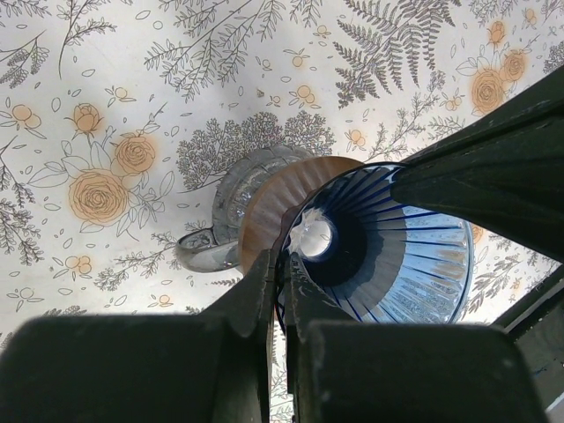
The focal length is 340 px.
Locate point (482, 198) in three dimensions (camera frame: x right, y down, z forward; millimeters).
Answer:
(73, -6, 125)

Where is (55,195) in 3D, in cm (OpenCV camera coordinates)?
(-16.1, -1.4, 24.1)

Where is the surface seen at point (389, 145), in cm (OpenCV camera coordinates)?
(9.7, -6.3, 31.5)

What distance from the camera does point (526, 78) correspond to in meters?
0.352

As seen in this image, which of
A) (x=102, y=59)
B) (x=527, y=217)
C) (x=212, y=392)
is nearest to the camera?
(x=212, y=392)

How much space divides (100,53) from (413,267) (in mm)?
247

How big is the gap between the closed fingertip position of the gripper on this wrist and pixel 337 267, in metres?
0.068

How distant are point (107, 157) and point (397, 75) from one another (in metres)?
0.252

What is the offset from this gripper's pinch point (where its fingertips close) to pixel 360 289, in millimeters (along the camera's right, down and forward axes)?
(45, 23, 43)

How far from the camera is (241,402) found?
0.165 feet

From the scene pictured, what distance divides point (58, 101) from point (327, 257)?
0.690 feet

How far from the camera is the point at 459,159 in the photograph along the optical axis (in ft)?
0.403

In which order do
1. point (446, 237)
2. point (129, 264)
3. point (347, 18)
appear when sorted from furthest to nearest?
point (347, 18), point (129, 264), point (446, 237)

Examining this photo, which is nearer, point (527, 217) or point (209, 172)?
point (527, 217)

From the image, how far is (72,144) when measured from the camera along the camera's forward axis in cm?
24.0

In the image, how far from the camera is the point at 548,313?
415 mm

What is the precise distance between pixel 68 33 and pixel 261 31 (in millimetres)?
135

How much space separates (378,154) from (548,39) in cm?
23.0

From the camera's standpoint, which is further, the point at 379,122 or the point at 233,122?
the point at 379,122

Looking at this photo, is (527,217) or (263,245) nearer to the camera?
(527,217)

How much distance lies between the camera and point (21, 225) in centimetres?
23.7

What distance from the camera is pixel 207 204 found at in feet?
0.899

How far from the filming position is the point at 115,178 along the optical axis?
0.824ft

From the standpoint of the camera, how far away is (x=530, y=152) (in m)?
0.102

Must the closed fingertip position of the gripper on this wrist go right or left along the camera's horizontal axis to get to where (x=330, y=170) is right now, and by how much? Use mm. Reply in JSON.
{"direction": "right", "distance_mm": 27}

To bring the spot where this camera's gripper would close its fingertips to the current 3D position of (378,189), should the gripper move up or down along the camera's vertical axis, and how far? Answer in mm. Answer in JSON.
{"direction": "up", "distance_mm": 31}

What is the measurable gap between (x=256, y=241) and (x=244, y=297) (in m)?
0.086
